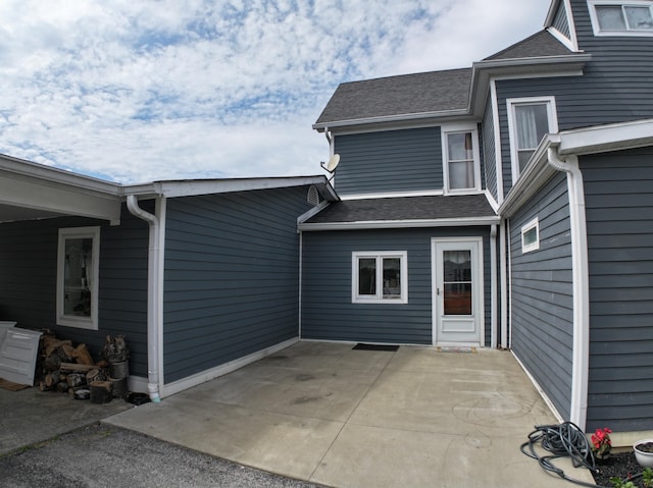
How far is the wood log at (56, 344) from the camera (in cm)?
503.9
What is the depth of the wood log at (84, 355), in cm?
480.5
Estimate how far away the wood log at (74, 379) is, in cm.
452.3
